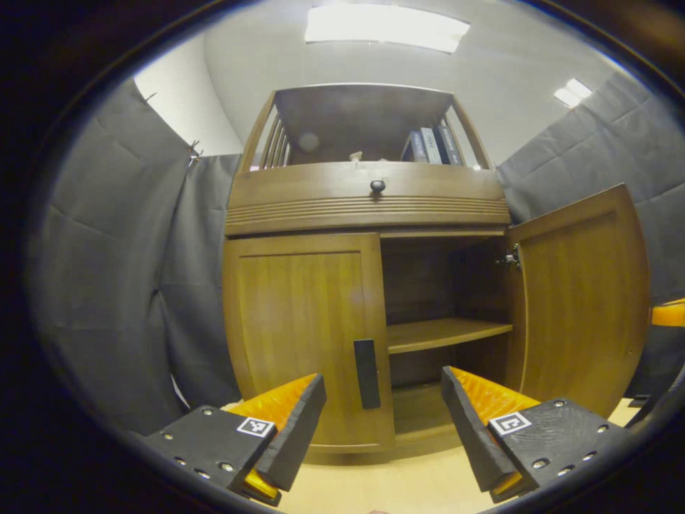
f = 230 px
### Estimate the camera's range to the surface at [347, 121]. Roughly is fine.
About 76 cm.

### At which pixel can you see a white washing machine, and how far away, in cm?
I can't spot any white washing machine.

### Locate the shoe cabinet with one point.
[365, 207]

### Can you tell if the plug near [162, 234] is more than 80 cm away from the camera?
The camera can't see the plug from here.

